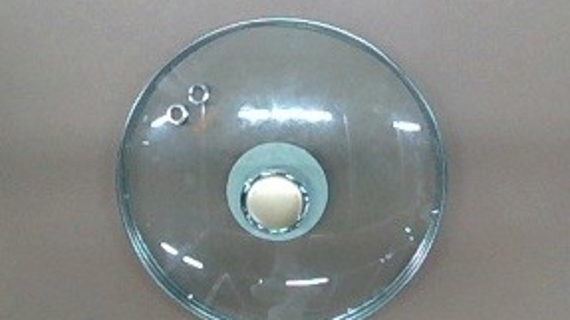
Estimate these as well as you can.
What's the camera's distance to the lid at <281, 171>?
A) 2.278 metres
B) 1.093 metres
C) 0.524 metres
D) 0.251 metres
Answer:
C
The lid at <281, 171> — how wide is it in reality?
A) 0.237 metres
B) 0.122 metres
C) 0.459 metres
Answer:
A
